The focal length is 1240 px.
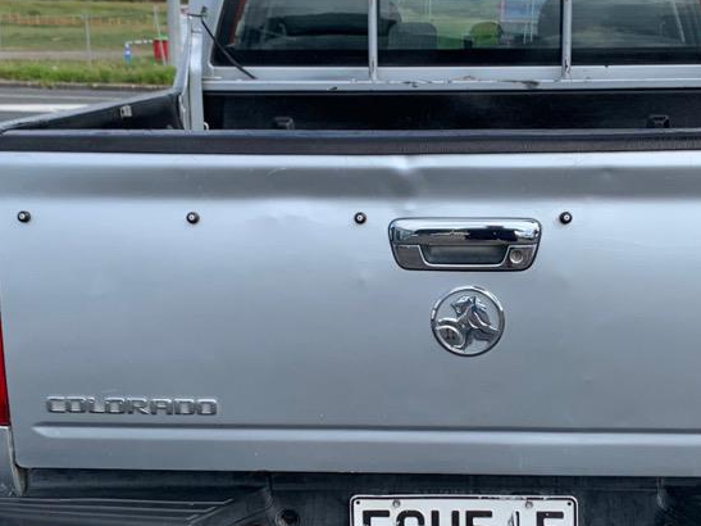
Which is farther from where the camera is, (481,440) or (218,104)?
(218,104)

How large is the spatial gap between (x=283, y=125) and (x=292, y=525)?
196 cm

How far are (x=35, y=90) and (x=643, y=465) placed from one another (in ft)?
68.8

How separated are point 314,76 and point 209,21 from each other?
0.40 metres

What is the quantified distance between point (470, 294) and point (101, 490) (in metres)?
0.89

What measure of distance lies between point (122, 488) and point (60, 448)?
15 centimetres

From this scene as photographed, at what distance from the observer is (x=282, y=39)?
438 cm

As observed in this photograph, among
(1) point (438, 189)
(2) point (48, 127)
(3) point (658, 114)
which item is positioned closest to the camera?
(1) point (438, 189)

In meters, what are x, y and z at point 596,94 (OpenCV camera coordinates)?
(0.84, -0.57, 4.19)

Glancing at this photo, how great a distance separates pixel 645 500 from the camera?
252 cm

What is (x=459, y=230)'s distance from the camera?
2372 mm

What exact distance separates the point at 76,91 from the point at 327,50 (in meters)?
18.4

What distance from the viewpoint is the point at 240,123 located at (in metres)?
4.34

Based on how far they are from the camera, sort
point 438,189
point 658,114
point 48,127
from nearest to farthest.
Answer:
point 438,189
point 48,127
point 658,114

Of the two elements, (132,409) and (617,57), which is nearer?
(132,409)

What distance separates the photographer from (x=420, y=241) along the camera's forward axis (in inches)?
93.7

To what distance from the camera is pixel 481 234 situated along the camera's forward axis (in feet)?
7.77

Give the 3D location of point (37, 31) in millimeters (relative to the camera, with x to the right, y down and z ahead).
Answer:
(-9924, -7354, 40100)

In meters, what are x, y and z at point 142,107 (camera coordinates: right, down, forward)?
(-0.66, -0.50, 4.00)

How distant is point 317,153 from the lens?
2.40 meters

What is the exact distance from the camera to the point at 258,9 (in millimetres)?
4393

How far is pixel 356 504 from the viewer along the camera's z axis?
2.57 m

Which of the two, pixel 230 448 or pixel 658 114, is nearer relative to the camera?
pixel 230 448
